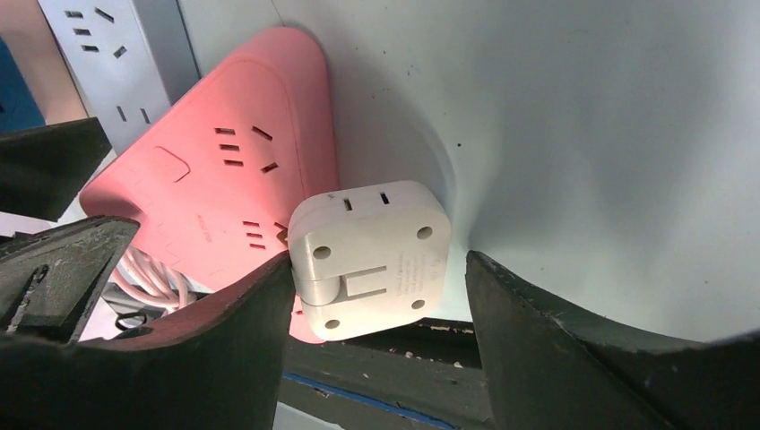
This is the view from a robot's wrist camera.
<question>If the blue cube socket near [20, 111] is the target, is a rightward correction in the camera view the wrong move?
(A) yes (B) no</question>
<answer>(A)</answer>
<question>To place a caption next to the blue cube socket near [20, 111] outside the gap between the blue cube socket near [20, 111] and the gripper, should it sit to the left or right of the blue cube socket near [20, 111]?
(A) right (B) left</question>
<answer>(B)</answer>
